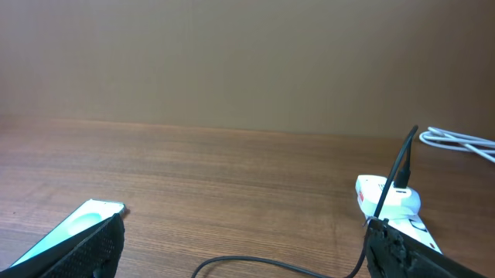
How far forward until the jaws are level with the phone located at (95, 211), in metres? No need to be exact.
~0.21 m

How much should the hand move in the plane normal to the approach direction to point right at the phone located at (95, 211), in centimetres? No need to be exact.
left by 22 cm, then down by 17 cm

